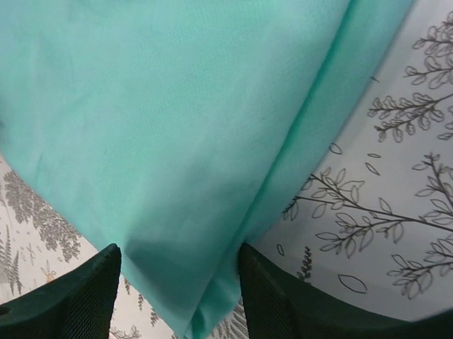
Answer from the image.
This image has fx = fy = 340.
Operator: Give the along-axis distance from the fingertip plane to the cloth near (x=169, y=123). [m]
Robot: 0.034 meters
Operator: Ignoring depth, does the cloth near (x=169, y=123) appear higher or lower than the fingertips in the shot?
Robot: Higher
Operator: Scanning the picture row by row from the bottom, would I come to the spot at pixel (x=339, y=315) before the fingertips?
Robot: Yes
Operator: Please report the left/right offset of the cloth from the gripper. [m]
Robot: Left by 0.004 meters
